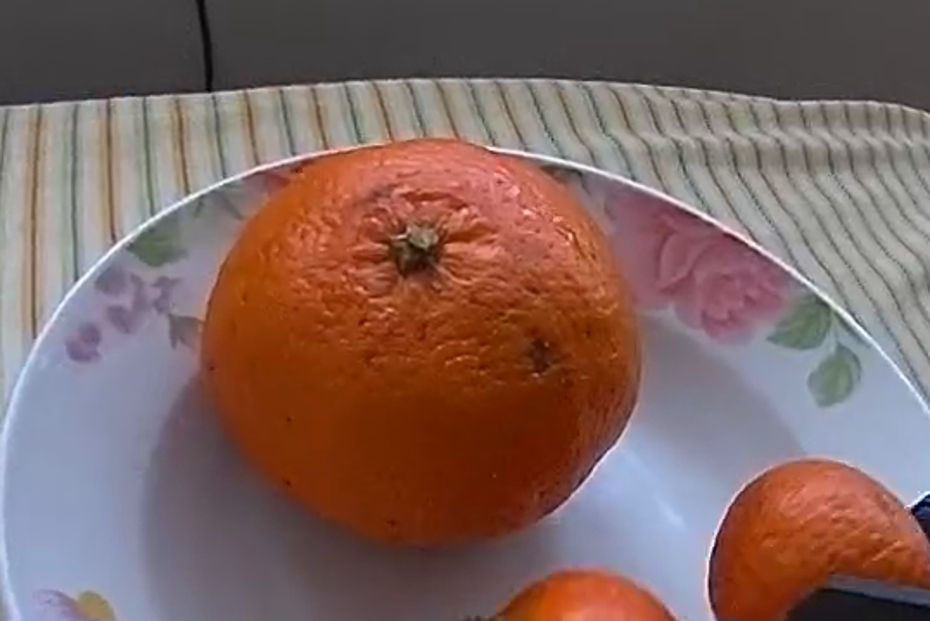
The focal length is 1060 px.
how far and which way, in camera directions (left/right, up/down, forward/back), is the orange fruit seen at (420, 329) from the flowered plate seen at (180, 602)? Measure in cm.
Right: 4.0cm, up: 4.2cm, back: 0.5cm
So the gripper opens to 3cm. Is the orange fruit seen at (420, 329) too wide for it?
Yes
